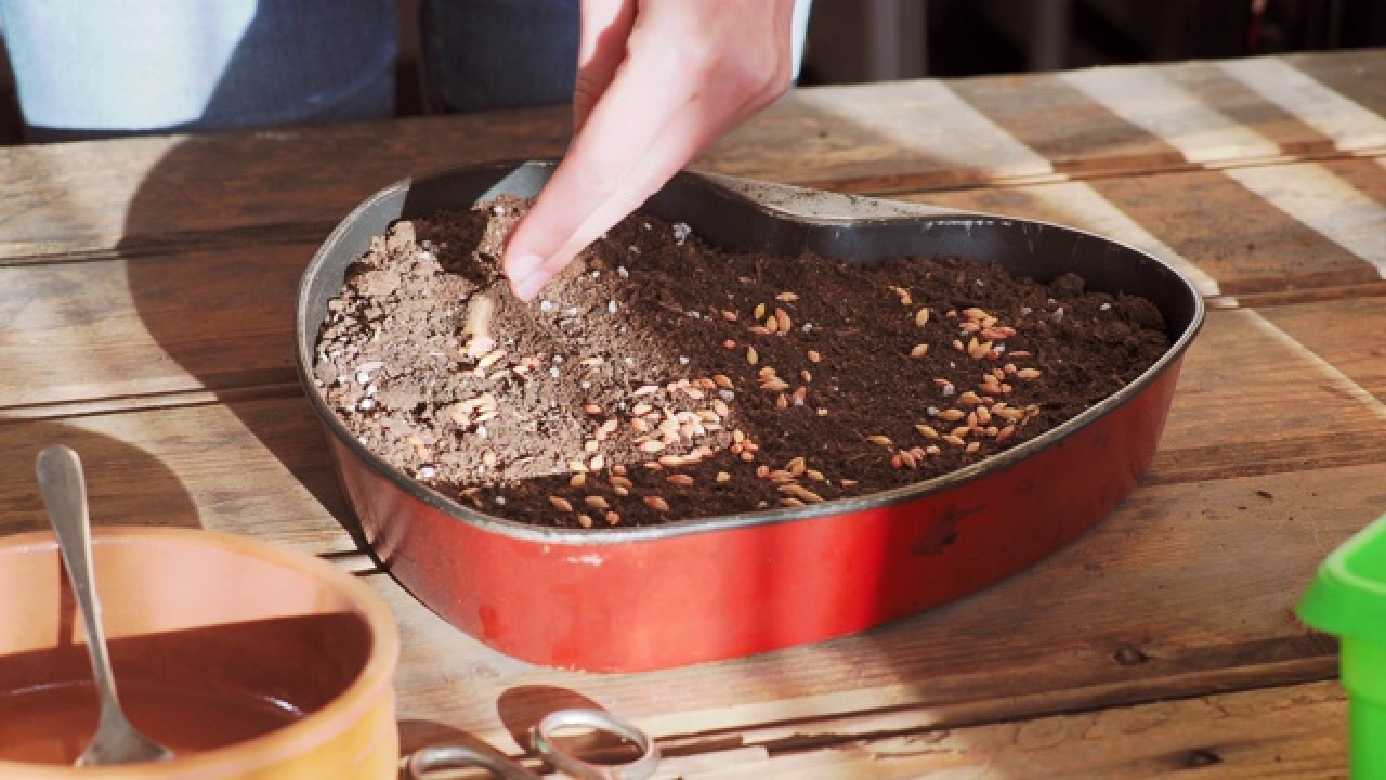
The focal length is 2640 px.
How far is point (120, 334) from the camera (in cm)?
94.0
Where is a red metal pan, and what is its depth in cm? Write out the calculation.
Location: (756, 547)
Endpoints: (360, 514), (1166, 404)
Size in pixels = sqrt((1166 - 360)^2 + (514 - 404)^2) = 813 px
Actual size: about 22.9 cm
Depth = focal length * actual size / size in pixels = 2640 * 22.9 / 813 = 74.4 cm
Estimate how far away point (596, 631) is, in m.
0.73
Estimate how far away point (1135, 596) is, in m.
0.77
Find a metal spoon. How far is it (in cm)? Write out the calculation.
Location: (83, 586)
Endpoints: (53, 445), (124, 761)
Size in pixels = sqrt((124 - 53)^2 + (761 - 445)^2) = 324 px
Actual size: about 8.2 cm
Depth = focal length * actual size / size in pixels = 2640 * 8.2 / 324 = 66.8 cm
